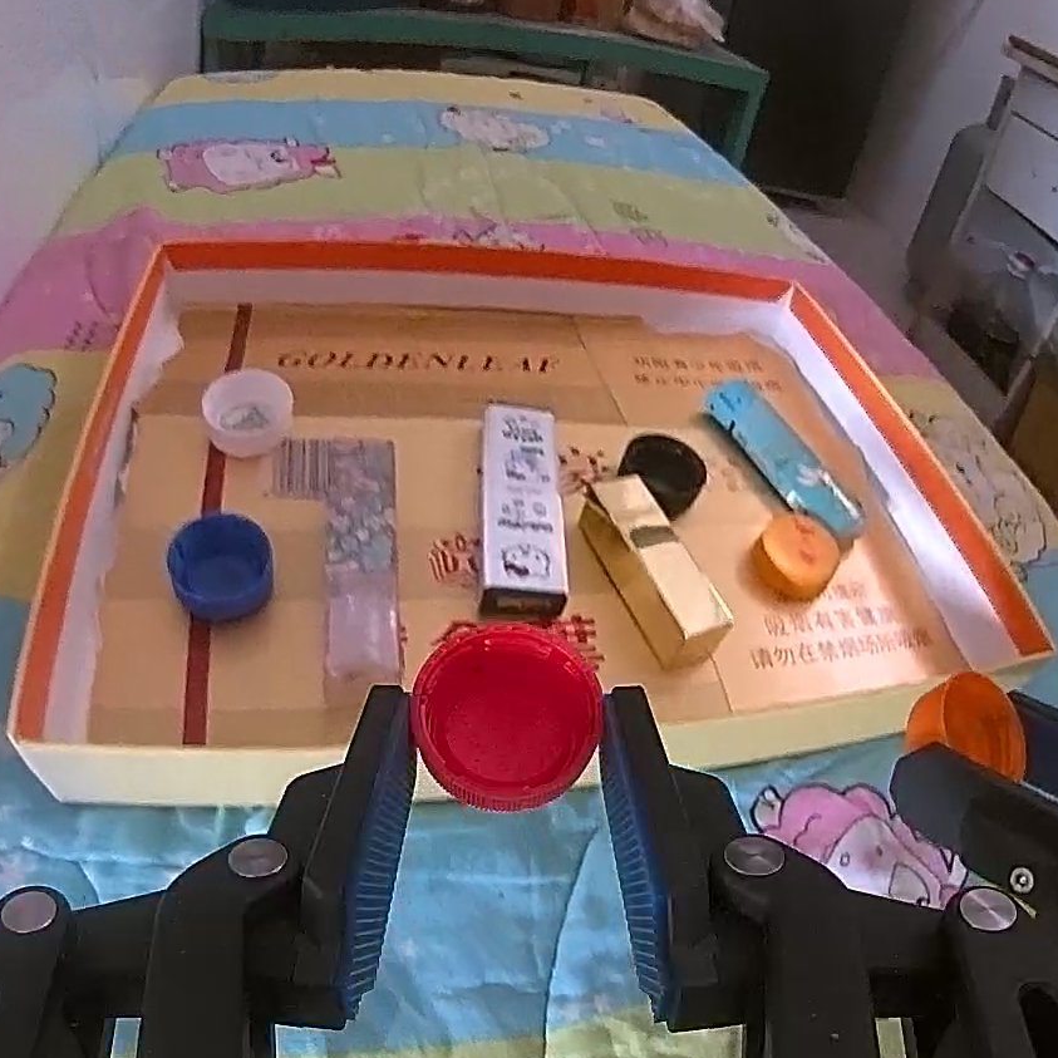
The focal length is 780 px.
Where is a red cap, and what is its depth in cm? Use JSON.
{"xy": [502, 704], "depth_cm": 12.3}
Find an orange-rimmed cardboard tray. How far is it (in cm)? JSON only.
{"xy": [133, 704], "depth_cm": 18.3}
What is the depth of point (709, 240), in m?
0.47
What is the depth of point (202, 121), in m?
0.51
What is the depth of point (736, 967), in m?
0.07
